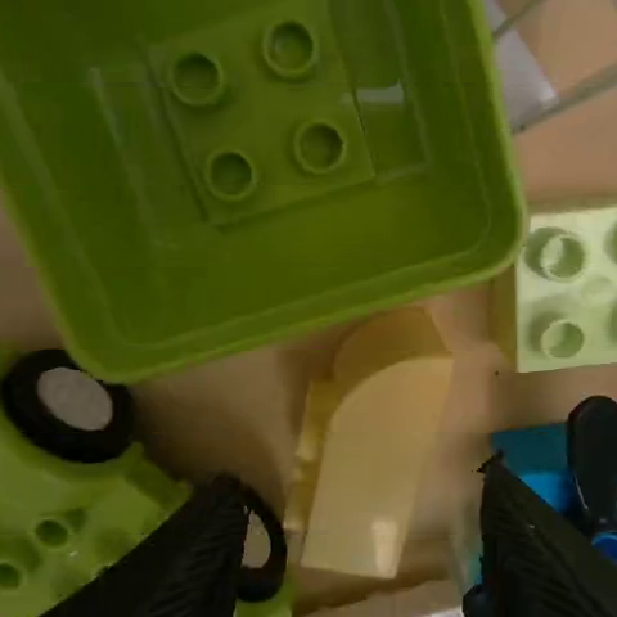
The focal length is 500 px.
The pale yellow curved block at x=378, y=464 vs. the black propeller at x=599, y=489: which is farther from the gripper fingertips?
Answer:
The black propeller
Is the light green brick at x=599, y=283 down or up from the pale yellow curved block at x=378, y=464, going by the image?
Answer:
Up
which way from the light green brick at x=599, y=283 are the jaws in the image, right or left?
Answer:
Left
